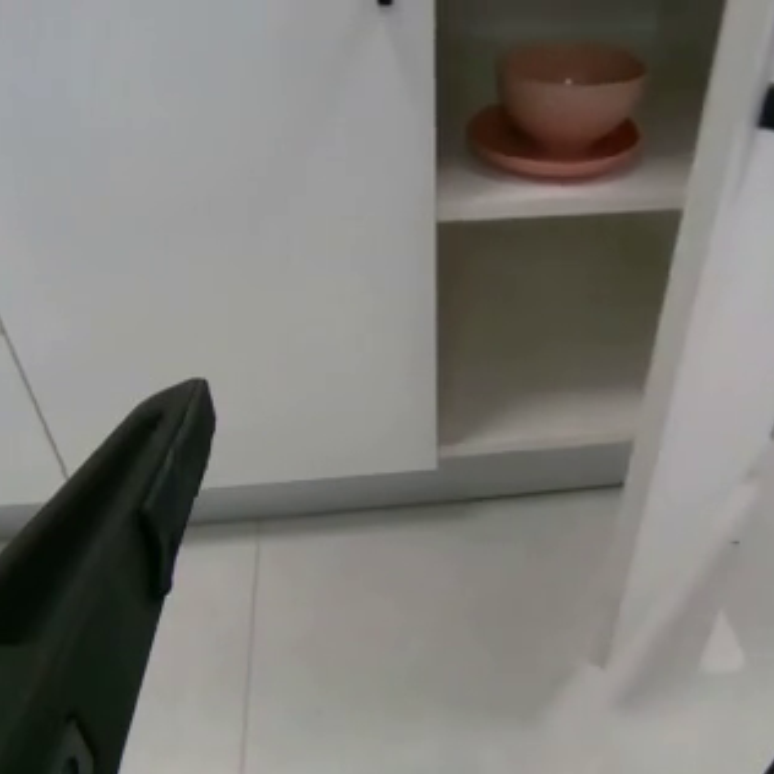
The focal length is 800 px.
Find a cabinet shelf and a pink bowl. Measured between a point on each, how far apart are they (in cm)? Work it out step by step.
Cabinet shelf: at (522, 199), depth ~ 72.0 cm
Pink bowl: at (571, 89), depth ~ 71.3 cm
Difference in the image plane ~ 10.6 cm
Depth difference = 72.0 - 71.3 = 0.7 cm
Straight-line distance = sqrt(difference in the image plane**2 + depth difference**2) = sqrt(10.6**2 + 0.7**2) = 10.6 cm
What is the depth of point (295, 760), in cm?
74.2
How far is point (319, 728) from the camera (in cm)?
76.4
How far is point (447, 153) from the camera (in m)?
0.776
